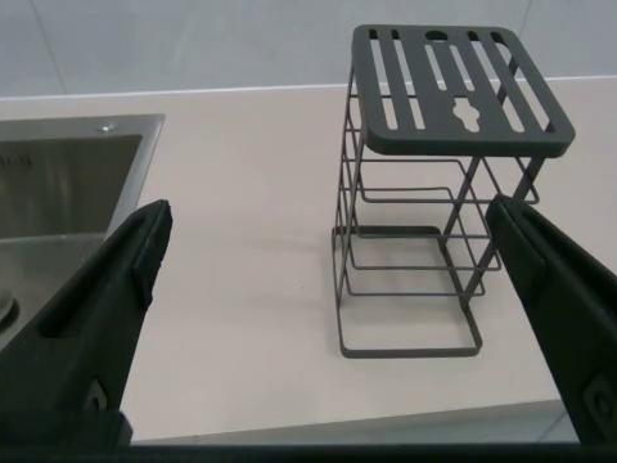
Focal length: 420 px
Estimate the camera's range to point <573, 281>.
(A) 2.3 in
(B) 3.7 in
B
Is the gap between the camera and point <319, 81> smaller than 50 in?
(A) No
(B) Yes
B
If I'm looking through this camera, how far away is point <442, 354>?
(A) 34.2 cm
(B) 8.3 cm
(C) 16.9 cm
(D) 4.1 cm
A
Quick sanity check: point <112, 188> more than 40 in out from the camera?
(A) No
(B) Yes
A
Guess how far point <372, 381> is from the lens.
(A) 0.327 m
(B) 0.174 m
A
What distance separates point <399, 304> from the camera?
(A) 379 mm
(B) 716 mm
A
